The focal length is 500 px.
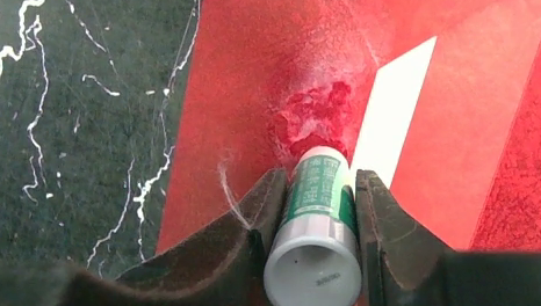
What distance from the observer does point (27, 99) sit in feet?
0.60

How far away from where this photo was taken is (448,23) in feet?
0.50

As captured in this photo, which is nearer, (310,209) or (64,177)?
(310,209)

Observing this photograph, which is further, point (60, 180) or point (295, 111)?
point (60, 180)

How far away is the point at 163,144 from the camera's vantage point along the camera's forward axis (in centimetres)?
18.2

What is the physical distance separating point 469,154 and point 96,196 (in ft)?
0.43

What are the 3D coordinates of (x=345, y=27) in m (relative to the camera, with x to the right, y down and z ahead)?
(0.024, -0.040, 0.157)

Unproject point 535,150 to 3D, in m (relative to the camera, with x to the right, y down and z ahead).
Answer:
(0.088, -0.001, 0.157)

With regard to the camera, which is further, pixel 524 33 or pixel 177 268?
pixel 524 33

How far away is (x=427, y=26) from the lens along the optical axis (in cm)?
15.3

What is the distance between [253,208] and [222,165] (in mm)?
66

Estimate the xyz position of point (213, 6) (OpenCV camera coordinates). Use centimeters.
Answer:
(-1.8, -4.7, 16.2)

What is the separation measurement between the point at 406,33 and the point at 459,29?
1.7cm

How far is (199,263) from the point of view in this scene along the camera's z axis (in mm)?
83

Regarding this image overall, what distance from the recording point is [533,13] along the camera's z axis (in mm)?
147

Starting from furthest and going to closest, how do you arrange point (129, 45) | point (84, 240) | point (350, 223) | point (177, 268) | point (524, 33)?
point (84, 240), point (129, 45), point (524, 33), point (350, 223), point (177, 268)

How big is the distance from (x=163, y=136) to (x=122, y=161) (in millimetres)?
18

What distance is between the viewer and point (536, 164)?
15.8 cm

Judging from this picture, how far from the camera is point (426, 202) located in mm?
170

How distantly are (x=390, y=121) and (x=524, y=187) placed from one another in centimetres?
5.1

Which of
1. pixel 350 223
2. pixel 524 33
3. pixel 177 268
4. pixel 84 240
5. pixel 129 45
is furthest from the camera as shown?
pixel 84 240

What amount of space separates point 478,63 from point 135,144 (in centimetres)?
12.0

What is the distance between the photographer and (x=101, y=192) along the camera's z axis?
0.626ft
